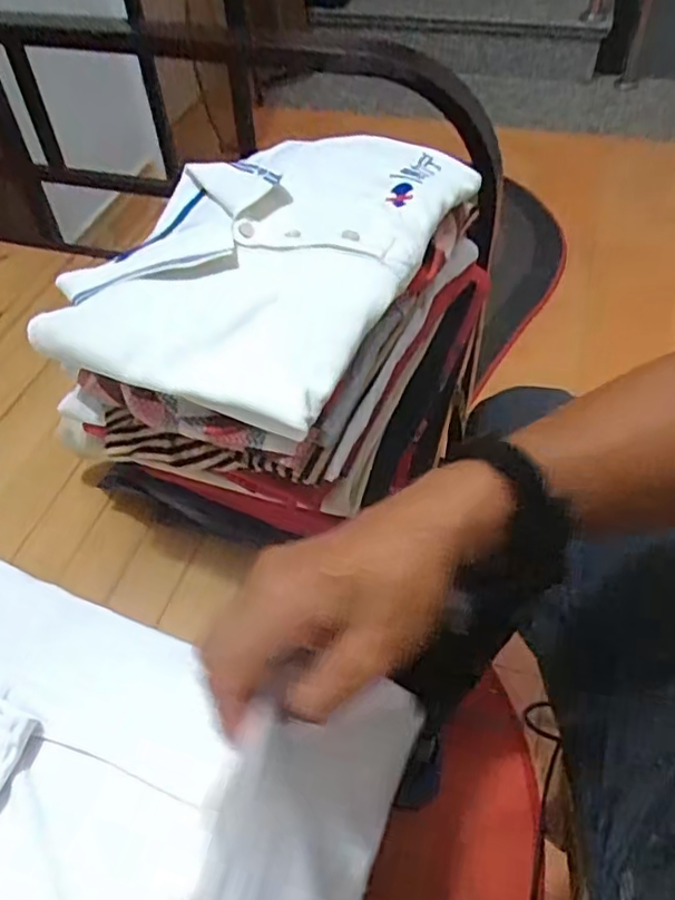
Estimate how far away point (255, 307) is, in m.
0.477
